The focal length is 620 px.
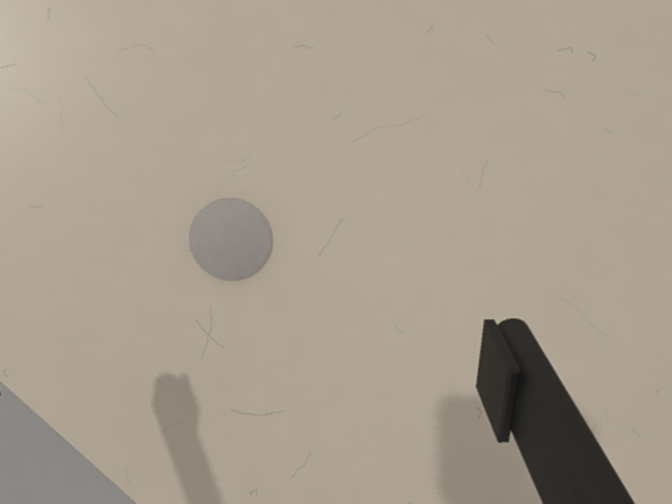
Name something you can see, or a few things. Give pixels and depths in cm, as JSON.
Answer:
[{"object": "coin", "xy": [230, 238], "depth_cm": 18.9}]

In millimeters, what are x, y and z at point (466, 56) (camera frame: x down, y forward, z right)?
(-65, 206, 43)

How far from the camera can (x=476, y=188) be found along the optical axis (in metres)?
0.21

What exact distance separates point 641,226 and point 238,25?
0.15 m

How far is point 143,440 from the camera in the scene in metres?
0.19

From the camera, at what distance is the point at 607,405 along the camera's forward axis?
0.22m

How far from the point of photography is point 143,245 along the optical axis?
0.608 feet

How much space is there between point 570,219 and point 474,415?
0.245ft

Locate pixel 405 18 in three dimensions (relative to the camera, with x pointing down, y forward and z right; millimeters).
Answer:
(-75, 201, 22)

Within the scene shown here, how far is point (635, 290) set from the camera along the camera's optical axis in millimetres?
223

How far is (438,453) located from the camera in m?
0.21

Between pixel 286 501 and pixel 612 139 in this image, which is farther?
pixel 612 139

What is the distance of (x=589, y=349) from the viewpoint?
0.721 feet

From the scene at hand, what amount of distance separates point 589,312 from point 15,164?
7.58 inches

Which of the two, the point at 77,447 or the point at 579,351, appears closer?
the point at 77,447

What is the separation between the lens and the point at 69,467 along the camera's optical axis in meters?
0.18

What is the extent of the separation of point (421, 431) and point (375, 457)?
0.02m

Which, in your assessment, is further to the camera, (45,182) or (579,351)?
(579,351)
